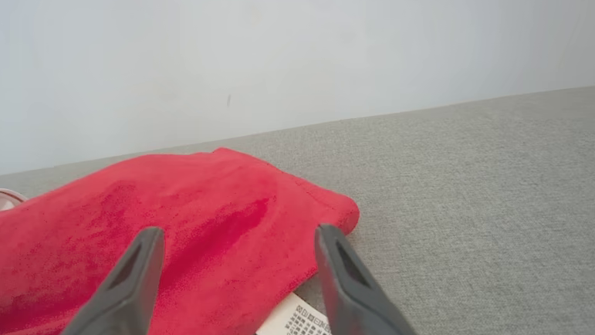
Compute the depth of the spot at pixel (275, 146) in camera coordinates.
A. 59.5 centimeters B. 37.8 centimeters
B.
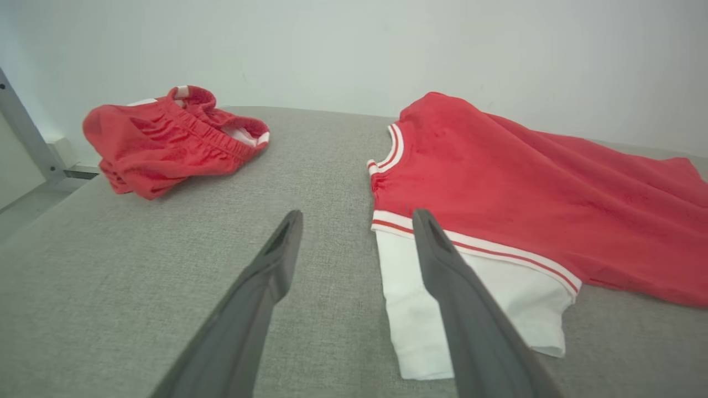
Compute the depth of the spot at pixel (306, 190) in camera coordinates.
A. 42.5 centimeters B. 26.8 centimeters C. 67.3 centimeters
B.
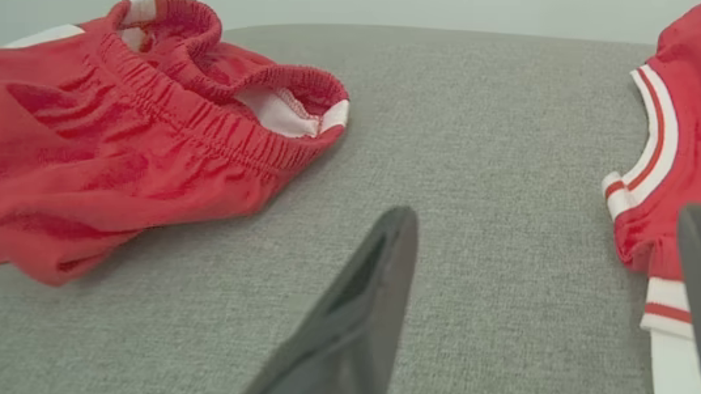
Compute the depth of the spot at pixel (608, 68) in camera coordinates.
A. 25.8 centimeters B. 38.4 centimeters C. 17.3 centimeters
B.
